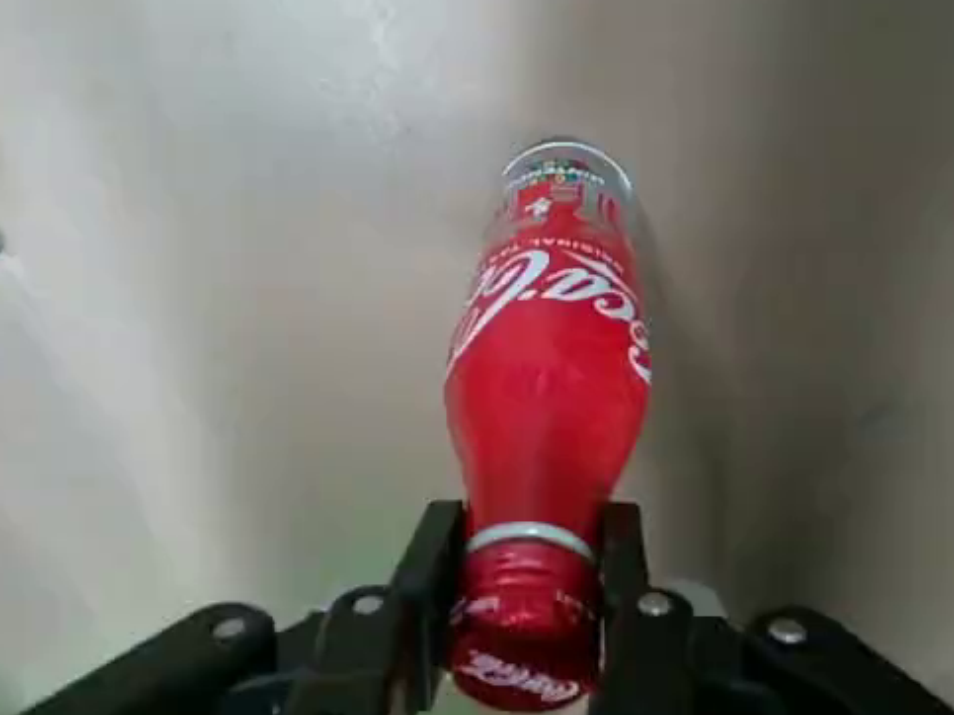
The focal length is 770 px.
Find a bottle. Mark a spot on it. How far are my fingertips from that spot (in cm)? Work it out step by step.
Where the fingertips would meet: pixel (535, 544), depth ≈ 15.6 cm
Bottle: pixel (548, 374), depth ≈ 17.2 cm
Ahead = object depth − fingertip depth = 17.2 − 15.6 = 1.6 cm
Right of the fingertips ≈ 0.2 cm
Down from the fingertips ≈ -3.3 cm
Total distance = √(ahead² + right² + down²) = √(1.6² + 0.2² + (-3.3)²) = 3.7 cm
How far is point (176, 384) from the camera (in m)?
0.35
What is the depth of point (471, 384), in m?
0.18
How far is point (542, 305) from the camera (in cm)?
18.6
